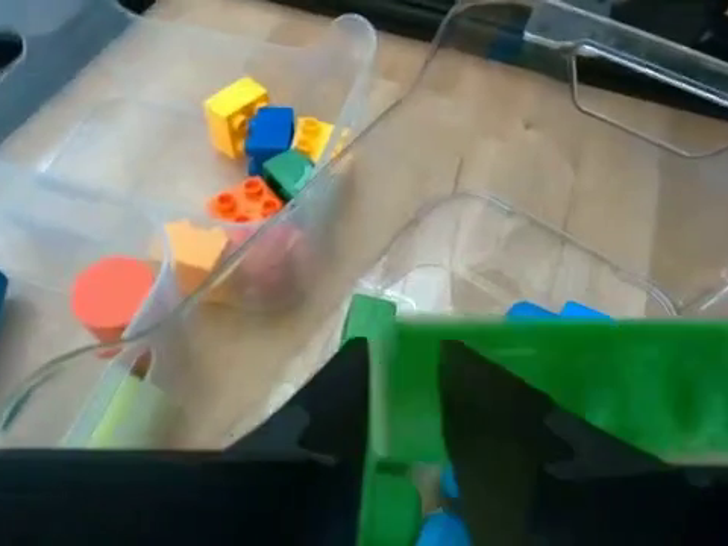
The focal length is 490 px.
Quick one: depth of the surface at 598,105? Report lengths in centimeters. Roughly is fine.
34 centimeters
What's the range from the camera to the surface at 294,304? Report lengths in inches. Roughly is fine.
10 inches
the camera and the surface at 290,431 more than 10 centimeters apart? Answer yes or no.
no
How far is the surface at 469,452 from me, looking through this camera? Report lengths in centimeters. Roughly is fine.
8 centimeters
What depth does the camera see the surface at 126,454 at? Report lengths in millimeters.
36 millimeters
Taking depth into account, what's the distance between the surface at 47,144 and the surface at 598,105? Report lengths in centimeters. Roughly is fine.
36 centimeters
